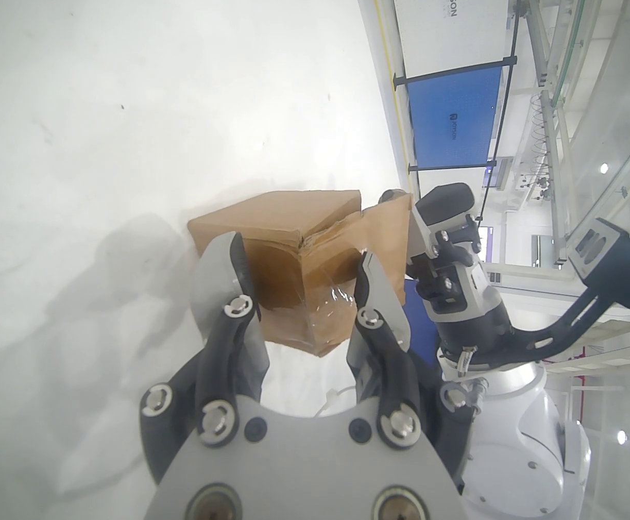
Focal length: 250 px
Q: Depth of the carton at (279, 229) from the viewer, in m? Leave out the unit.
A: 0.109
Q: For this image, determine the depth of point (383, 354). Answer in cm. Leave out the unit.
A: 7.5
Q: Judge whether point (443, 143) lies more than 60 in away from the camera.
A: Yes
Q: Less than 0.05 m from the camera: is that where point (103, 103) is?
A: No
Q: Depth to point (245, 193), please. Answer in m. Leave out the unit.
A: 0.184
